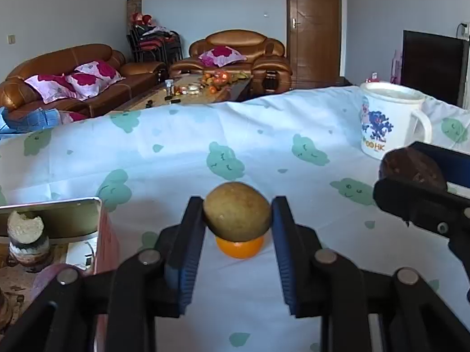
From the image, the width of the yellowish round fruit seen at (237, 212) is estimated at 0.03 meters.
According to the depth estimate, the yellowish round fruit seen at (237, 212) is 0.10 meters from the camera.
